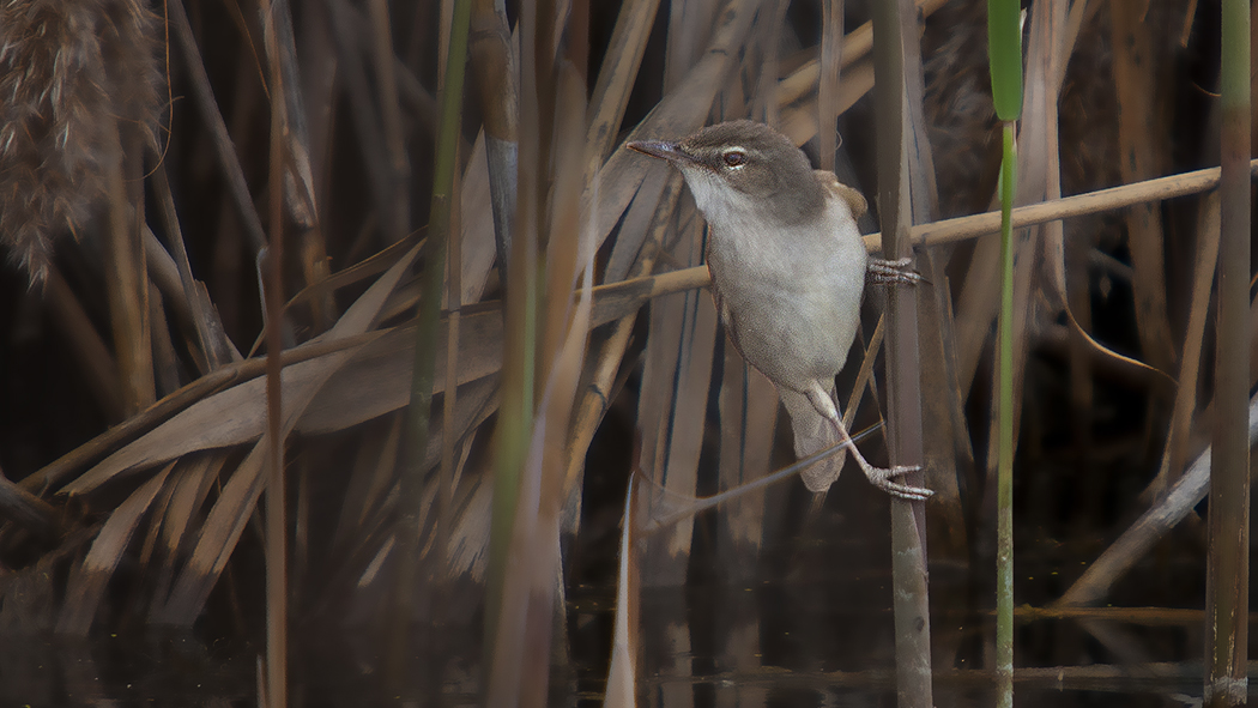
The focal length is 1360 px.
Question: Can you estimate how wide the bird at (787, 276) actually is?
(A) 2.7 inches (B) 1.8 inches
Answer: A

Question: Seen from the camera, which is farther off, the dry reed leaf at (255, 465) or the bird at (787, 276)?
(A) the bird (B) the dry reed leaf
Answer: B

